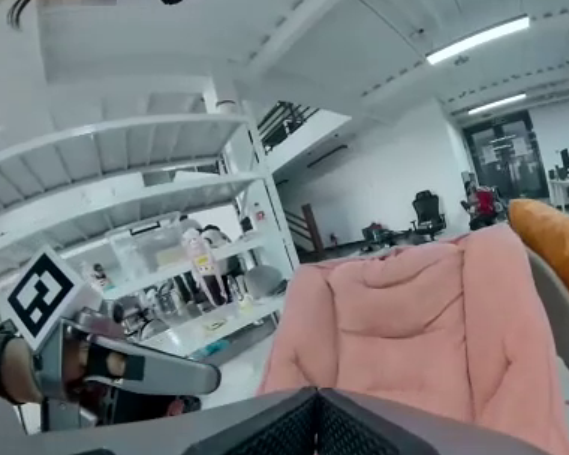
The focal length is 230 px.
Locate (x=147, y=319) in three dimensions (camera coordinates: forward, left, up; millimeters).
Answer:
(1806, 1260, -768)

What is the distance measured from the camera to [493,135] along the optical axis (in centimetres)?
390.0

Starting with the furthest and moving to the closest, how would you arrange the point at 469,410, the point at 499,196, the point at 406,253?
the point at 499,196 > the point at 406,253 > the point at 469,410

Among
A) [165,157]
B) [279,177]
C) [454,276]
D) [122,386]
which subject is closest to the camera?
[122,386]

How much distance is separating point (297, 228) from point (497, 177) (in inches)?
197.45

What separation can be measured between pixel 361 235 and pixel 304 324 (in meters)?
4.838

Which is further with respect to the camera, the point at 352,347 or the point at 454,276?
the point at 352,347

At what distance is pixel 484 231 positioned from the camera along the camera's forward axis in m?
0.424

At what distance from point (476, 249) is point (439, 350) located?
257 millimetres

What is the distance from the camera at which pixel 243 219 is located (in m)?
1.774

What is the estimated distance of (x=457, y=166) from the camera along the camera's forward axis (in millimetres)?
3439

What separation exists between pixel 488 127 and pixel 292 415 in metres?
6.550

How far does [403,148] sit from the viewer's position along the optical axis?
409.3 centimetres

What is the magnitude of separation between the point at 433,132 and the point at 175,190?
4409mm

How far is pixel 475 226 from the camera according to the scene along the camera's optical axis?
3.070 metres

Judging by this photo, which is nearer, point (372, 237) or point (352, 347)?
point (352, 347)

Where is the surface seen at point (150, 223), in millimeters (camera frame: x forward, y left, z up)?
(1194, 735, 41)

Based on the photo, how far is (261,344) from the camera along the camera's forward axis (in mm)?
1772

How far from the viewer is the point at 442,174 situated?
11.967 feet

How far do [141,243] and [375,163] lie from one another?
4.536 metres

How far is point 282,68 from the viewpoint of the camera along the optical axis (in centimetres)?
252.6

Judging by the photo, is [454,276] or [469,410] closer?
[469,410]

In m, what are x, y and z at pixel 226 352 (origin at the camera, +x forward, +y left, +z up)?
(1.665, 0.502, -0.999)
